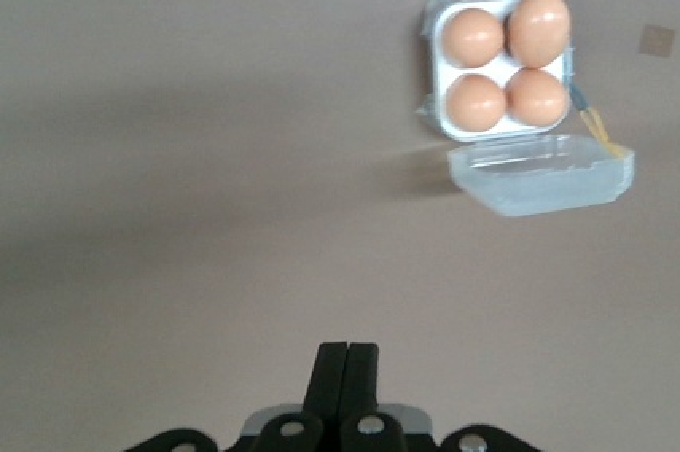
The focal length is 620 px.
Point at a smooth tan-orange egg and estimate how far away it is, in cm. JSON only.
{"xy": [475, 102], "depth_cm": 42.3}
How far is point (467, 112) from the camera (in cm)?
42.5
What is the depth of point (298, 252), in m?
0.481
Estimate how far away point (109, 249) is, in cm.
44.9
